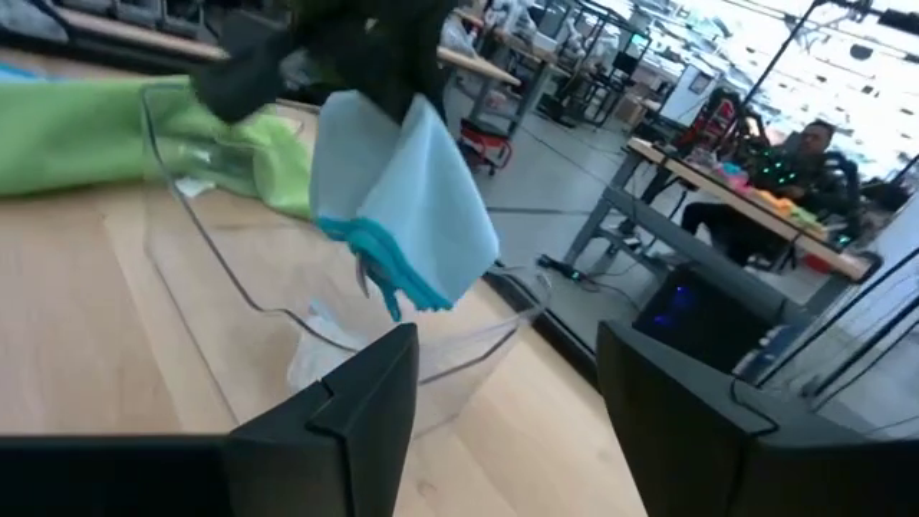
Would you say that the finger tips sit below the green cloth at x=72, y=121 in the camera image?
Yes
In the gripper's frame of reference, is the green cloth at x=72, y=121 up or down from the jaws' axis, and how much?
Up by 3.5 centimetres
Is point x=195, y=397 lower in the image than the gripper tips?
Yes
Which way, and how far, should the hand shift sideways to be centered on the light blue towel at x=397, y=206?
Left by 4.5 centimetres
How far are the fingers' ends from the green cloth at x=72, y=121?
37.2 centimetres
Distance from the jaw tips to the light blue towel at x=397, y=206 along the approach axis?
14.5 centimetres
